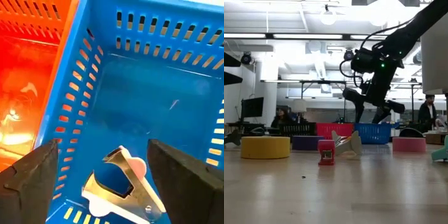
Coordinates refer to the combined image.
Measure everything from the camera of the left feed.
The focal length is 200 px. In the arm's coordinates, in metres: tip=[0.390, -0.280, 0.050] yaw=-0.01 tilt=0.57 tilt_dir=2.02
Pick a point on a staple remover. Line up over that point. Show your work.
Staple remover: at (137, 194)
Spot straight below the gripper: (117, 145)
Gap right in the picture ≈ 0.015 m
Gap up in the picture ≈ -0.032 m
Picture right, in the arm's axes = (cos(yaw), sin(yaw)) = (cos(-0.01), sin(-0.01)) = (1.000, -0.010)
Picture up, in the arm's axes = (-sin(yaw), cos(yaw)) = (0.010, 1.000)
Move = gap right × picture right + gap up × picture up = 0.015 × (1.000, -0.010) + (-0.032) × (0.010, 1.000) = (0.015, -0.032) m
Target = tip + move = (0.390, -0.280) + (0.015, -0.032) = (0.405, -0.312) m
Distance to move = √(0.015² + (-0.032)²) = 0.035 m
Already lined up (within 0.02 m)? 0.035 ≥ 0.02, so no
